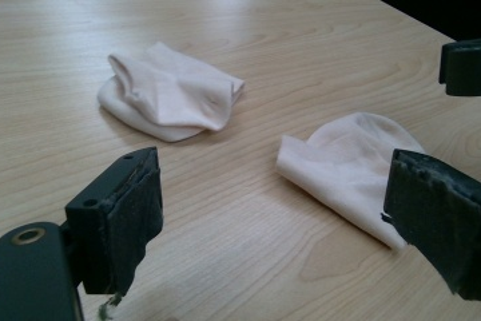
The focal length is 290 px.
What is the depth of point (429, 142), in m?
0.248
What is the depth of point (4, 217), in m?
0.133
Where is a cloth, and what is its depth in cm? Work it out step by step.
Location: (169, 94)
Edge pixels: (113, 70), (228, 121)
Span in the image = √((228 - 113)² + (121 - 70)²) = 126 px
Physical span ≈ 8.8 cm
Distance from the camera = focal length · physical span / span in the image = 290 · 8.8 / 126 = 20.3 cm
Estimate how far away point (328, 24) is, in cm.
38.7
